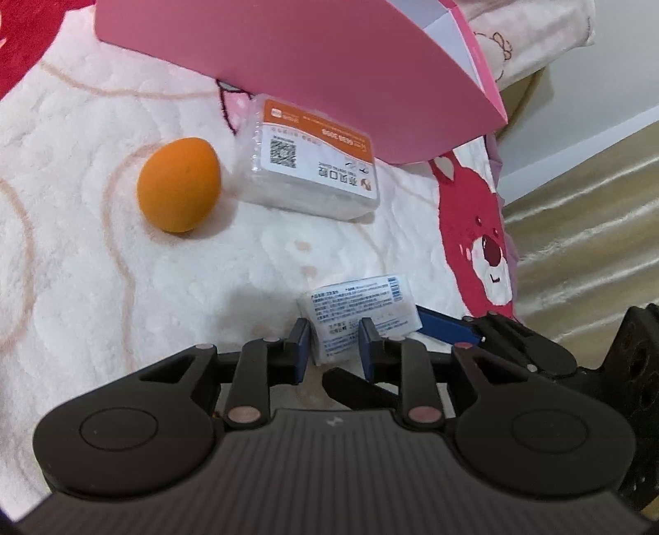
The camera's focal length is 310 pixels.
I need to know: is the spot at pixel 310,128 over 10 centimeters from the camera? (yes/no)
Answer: Yes
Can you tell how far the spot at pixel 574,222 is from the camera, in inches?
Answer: 20.8 inches
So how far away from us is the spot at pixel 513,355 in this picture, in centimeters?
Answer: 15.6 centimeters
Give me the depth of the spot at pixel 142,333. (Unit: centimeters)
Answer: 11.1 centimeters
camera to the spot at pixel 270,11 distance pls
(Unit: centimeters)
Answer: 12.0 centimeters
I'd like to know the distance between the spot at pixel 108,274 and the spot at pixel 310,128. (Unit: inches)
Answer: 5.2 inches
